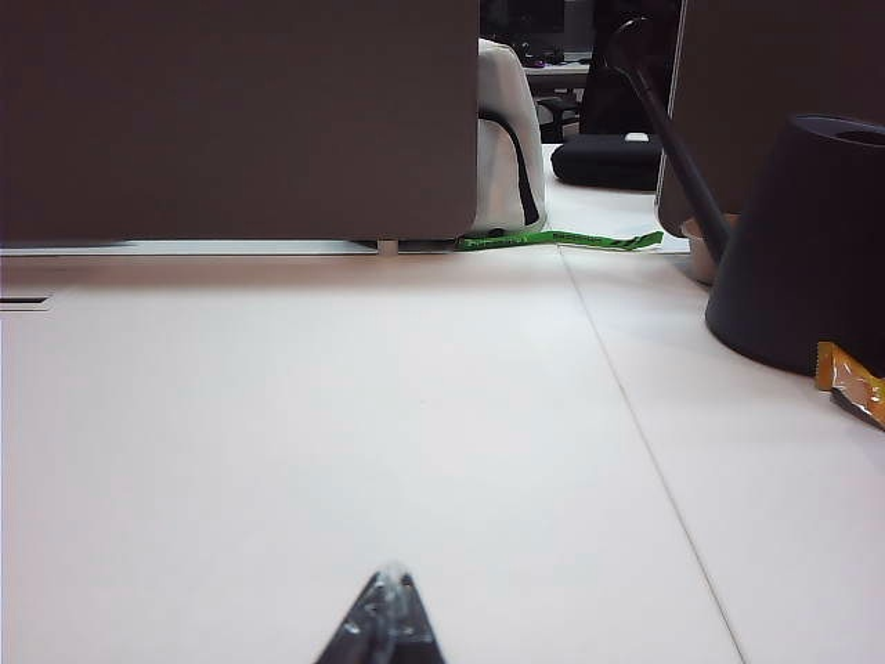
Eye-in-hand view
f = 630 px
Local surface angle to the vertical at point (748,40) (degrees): 0
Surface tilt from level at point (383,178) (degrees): 88
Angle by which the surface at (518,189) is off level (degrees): 79
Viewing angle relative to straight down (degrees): 64
